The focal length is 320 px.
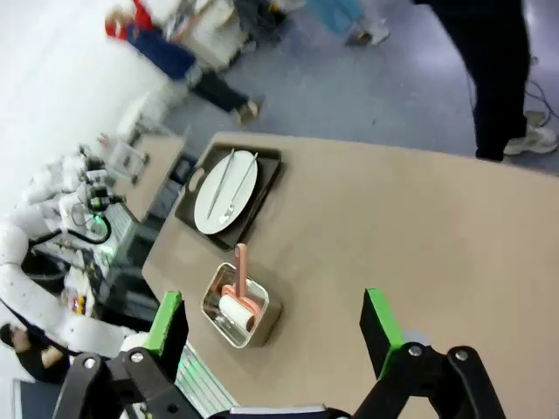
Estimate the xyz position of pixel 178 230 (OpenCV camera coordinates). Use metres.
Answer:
(-0.336, 0.053, 1.007)

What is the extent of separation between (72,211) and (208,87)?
2.086 m

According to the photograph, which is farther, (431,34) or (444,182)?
(431,34)

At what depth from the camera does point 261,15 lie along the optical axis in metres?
3.003

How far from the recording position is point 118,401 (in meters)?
0.087

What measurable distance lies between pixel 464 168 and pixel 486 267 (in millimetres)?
170

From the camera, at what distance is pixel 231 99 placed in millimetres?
2913

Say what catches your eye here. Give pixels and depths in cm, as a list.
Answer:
- plate [226, 190]: 87.9 cm
- table [394, 228]: 51.1 cm

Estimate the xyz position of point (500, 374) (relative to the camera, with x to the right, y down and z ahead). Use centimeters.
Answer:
(28.7, 21.0, 30.7)

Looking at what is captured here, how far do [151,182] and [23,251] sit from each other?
1.409 meters

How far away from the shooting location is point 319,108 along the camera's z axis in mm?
2303

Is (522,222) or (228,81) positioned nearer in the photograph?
(522,222)

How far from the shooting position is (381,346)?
4.12 inches

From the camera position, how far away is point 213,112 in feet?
12.423

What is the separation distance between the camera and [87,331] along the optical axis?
743 millimetres

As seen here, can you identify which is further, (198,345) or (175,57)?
(175,57)

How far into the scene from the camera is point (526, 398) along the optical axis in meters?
0.266

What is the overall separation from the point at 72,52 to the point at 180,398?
519.5 centimetres
